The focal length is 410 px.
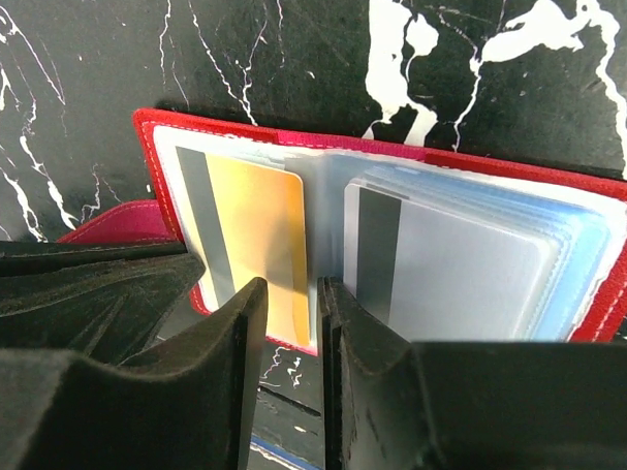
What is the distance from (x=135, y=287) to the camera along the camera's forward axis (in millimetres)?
147

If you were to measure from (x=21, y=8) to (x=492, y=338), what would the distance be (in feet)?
0.636

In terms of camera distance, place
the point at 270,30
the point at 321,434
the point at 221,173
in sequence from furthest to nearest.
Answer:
the point at 321,434, the point at 221,173, the point at 270,30

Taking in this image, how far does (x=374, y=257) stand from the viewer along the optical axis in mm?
125

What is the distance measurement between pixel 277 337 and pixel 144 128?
3.97 inches

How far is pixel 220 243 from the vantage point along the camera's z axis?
0.522 ft

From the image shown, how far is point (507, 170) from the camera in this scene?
100 mm

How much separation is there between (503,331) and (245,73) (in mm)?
106

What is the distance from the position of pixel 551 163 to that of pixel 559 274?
2.7 cm

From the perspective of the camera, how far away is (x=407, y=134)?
11.0 cm

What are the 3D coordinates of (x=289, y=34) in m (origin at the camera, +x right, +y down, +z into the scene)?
(-0.006, -0.054, 0.109)

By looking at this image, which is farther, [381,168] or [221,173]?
[221,173]

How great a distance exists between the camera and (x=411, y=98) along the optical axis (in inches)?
4.11

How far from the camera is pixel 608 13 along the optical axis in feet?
0.260

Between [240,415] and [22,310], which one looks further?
[22,310]

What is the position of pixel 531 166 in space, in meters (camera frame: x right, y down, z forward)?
(0.053, -0.017, 0.099)

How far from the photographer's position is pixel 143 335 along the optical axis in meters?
0.157

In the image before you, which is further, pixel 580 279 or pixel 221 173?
pixel 221 173

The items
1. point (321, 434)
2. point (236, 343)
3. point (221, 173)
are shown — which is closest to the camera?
point (236, 343)

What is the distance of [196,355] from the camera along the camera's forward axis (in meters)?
0.075

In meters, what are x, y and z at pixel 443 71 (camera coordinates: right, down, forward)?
(0.031, -0.039, 0.098)
